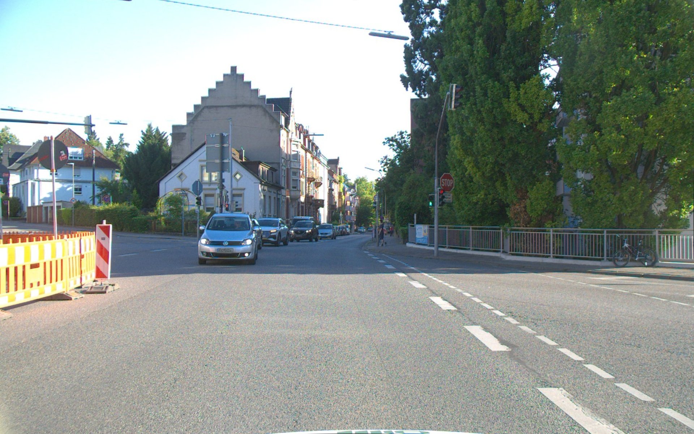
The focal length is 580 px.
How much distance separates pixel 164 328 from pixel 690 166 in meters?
18.5

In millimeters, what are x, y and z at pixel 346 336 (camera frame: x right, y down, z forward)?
(-75, 1480, 7391)

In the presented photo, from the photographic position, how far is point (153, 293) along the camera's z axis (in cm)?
1122

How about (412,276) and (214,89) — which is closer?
(412,276)

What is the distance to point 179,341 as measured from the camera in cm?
695

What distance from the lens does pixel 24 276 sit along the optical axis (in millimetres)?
9239

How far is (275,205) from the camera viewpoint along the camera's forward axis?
71.3 metres

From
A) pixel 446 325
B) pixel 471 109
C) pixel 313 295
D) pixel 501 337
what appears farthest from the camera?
pixel 471 109

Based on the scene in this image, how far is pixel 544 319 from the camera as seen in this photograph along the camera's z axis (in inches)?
344

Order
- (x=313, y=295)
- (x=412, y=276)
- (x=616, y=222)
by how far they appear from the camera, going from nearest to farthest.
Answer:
(x=313, y=295)
(x=412, y=276)
(x=616, y=222)

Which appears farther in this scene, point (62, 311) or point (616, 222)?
point (616, 222)

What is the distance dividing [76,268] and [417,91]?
43334 mm

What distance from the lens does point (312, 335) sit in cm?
739

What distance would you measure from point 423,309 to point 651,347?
141 inches

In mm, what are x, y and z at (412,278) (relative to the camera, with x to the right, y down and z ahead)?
(1480, 1539, 14491)

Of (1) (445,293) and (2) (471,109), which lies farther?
(2) (471,109)

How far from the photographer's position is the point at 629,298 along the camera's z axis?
11.3 m

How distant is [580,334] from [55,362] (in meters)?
6.21

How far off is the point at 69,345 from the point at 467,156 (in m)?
22.1

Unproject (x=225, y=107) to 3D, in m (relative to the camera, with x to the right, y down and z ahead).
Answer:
(-16.25, -12.88, 74.74)

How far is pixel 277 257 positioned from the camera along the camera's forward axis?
22031mm

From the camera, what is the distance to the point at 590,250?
26.1 metres

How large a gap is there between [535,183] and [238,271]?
47.8ft
